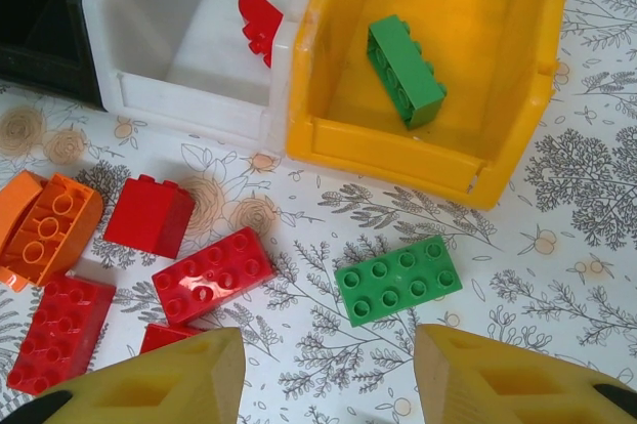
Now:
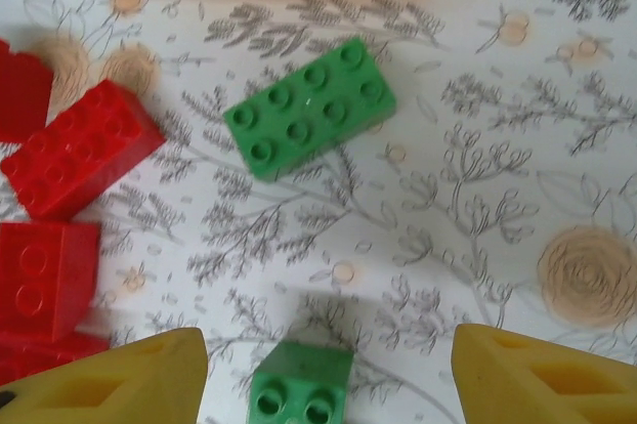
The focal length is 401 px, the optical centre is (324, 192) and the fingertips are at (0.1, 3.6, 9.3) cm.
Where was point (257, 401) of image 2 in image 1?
out of view
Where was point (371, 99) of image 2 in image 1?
[444, 283]
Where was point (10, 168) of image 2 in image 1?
[163, 283]
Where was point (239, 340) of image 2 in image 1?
out of view
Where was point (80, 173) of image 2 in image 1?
[217, 297]
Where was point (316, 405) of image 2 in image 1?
out of view
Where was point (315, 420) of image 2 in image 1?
out of view
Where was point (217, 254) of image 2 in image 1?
[304, 374]
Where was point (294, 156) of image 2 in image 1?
[384, 315]
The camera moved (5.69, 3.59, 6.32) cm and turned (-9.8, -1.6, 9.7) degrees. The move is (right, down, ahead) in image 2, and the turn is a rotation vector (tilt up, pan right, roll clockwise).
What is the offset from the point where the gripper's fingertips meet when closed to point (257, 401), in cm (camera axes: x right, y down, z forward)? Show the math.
Same point in image 1: out of view, so can't triangulate
Estimated depth: about 12.9 cm
Right of the camera = (x - centre x) * depth / focal length = (257 - 324) * 12.9 / 401 = -2.2 cm
Down from the camera = (y - centre y) * depth / focal length = (401 - 192) * 12.9 / 401 = 6.7 cm
Offset = (right, down, depth) - fingertips = (-2.2, 6.7, 12.9) - (0.1, 3.6, 9.3) = (-2.3, 3.1, 3.6) cm
Between the fingers? no
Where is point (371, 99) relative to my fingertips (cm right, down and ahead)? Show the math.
Same point in image 1: (444, 283)
Lens distortion: small
Corrected for the turn = (444, 283) rotated by (9.8, 1.6, -9.7) degrees = (462, 192)
Disparity in y = 192 - 99 = 93 px
Pixels from centre = 192 - 192 = 0 px
Depth = (focal length * move down - pixels from centre * move ahead) / disparity = (401 * 3.59 - 0 * 6.32) / 93 = (1439.59 - 0) / 93 = 1439.59 / 93 = 15.5 cm
Right of the camera = (x - centre x) * depth / focal length = (371 - 324) * 15.5 / 401 = 1.8 cm
Down from the camera = (y - centre y) * depth / focal length = (99 - 192) * 15.5 / 401 = -3.6 cm
Offset = (right, down, depth) - fingertips = (1.8, -3.6, 15.5) - (0.1, 3.6, 9.3) = (1.7, -7.2, 6.2) cm
Between the fingers? no
